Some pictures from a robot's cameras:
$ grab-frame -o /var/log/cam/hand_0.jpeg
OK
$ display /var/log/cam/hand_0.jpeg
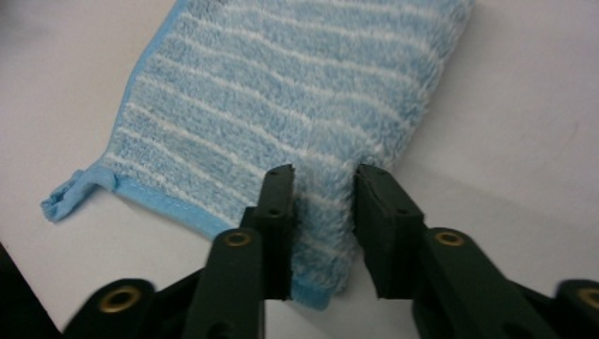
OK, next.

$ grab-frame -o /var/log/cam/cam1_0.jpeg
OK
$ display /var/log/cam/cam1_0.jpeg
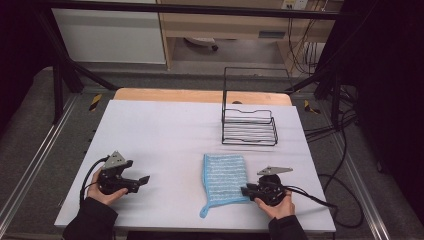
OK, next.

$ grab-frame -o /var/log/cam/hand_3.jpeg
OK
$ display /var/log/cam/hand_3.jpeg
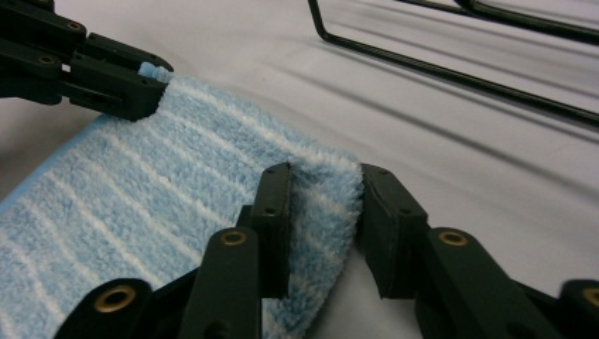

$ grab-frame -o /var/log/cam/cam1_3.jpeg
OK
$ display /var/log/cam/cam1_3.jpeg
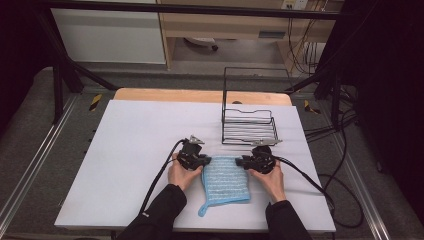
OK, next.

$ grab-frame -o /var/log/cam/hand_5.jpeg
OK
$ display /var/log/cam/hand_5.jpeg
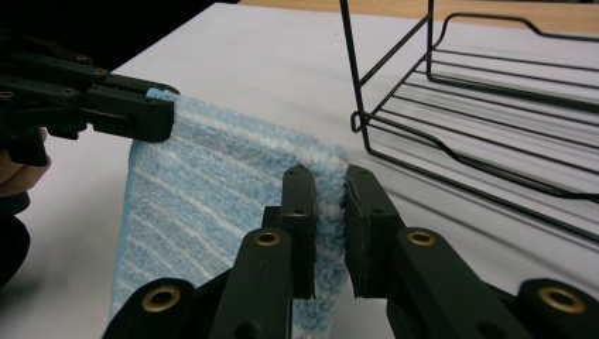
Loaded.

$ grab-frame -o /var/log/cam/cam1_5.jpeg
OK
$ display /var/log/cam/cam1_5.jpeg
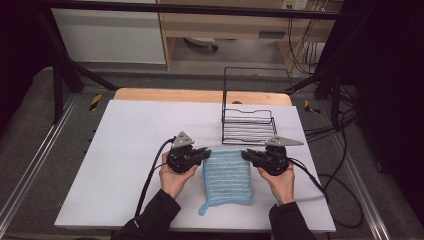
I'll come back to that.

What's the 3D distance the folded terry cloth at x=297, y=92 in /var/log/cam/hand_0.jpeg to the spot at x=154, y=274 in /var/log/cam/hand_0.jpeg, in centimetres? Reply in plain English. It comes to 10.2 cm.
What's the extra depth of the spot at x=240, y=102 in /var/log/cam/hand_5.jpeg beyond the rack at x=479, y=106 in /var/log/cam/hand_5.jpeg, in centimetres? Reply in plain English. Depth difference is 10.0 cm.
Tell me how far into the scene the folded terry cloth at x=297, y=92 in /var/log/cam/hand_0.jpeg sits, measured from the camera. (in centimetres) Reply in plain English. The depth is 12.8 cm.
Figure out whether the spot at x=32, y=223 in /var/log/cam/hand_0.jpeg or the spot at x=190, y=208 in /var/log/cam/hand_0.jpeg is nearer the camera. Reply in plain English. It's the spot at x=190, y=208 in /var/log/cam/hand_0.jpeg.
